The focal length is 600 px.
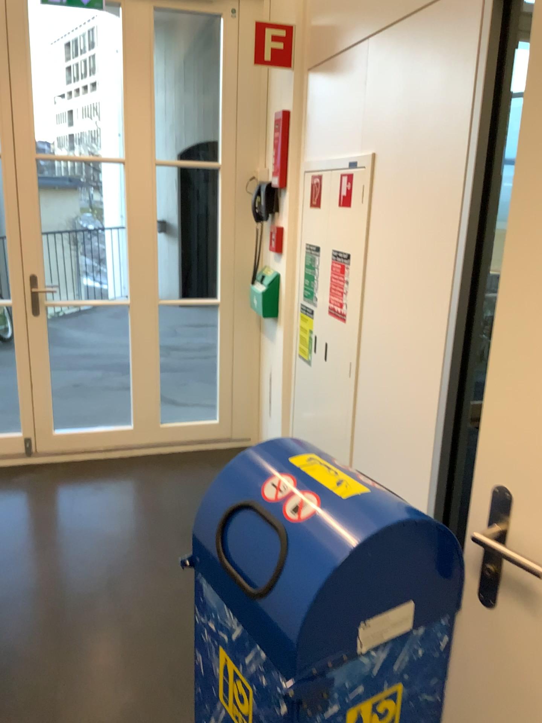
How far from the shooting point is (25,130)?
324cm

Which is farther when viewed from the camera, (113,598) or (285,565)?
(113,598)

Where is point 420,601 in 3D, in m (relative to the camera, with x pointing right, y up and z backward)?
(0.27, -0.44, -1.08)

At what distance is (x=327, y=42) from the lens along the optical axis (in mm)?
2564

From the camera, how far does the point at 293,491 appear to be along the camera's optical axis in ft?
3.54

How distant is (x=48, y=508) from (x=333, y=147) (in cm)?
220

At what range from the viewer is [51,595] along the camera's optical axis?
7.81ft

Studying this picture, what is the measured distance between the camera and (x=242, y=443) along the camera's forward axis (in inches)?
150

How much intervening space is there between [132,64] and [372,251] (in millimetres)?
1855

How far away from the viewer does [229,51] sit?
11.0 ft

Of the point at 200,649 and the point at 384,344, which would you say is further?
the point at 384,344

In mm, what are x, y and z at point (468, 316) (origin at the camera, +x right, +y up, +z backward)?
(572, 107, -1740)

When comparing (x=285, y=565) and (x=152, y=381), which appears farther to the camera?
(x=152, y=381)

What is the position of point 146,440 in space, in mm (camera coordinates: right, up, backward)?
(-752, -532, -3699)

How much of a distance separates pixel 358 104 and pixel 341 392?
1156 mm

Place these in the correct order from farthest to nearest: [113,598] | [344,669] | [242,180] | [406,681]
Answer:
[242,180]
[113,598]
[406,681]
[344,669]

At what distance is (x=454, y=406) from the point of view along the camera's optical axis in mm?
1826

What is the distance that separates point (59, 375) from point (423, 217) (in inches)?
150

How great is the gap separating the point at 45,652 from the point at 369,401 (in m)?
1.46

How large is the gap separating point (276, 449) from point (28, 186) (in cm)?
266

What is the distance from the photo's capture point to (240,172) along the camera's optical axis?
349cm

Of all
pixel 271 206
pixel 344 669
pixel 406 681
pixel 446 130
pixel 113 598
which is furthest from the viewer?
pixel 271 206

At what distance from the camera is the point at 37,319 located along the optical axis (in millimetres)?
3400
